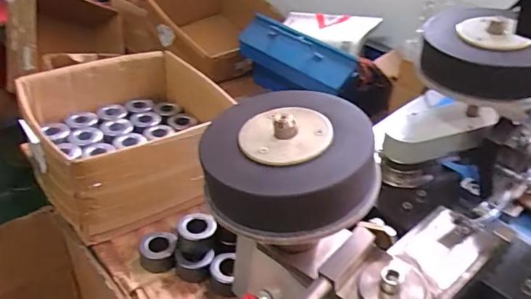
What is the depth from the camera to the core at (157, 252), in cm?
73.0
